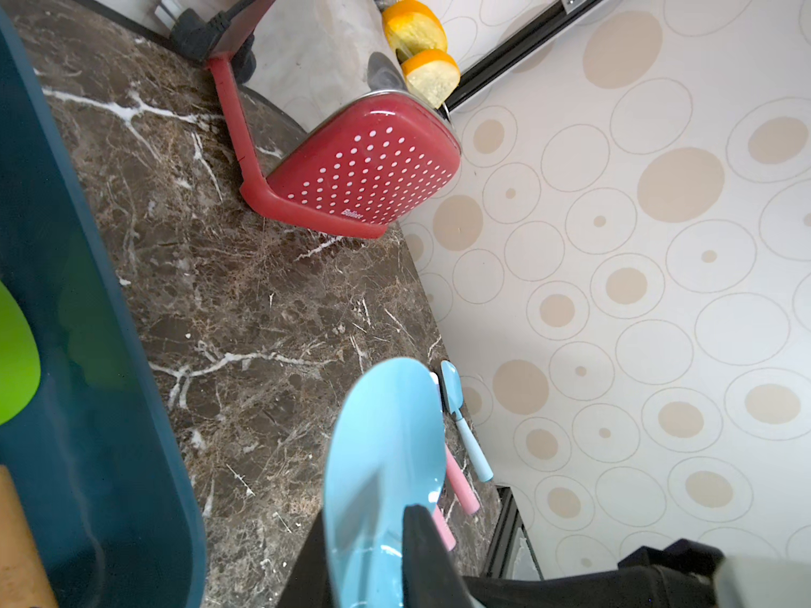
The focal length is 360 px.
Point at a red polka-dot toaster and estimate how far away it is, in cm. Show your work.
Pixel: (371, 156)
Edge pixels: (240, 166), (399, 67)
Apparent size = √((399 − 240)² + (166 − 67)²) = 187 px
Physical size ≈ 18.0 cm
Depth = focal length × physical size / apparent size = 360 × 18.0 / 187 = 34.7 cm
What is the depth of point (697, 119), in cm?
54.9
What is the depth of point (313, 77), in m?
0.330
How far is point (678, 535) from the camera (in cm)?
62.4
